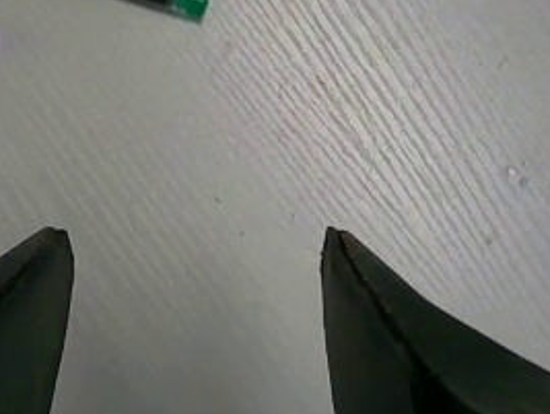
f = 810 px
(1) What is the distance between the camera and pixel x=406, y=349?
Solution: Approximately 93 millimetres
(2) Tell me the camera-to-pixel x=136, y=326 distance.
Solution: Approximately 267 millimetres
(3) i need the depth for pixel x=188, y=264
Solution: Approximately 268 millimetres
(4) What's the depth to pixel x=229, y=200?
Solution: Approximately 269 millimetres
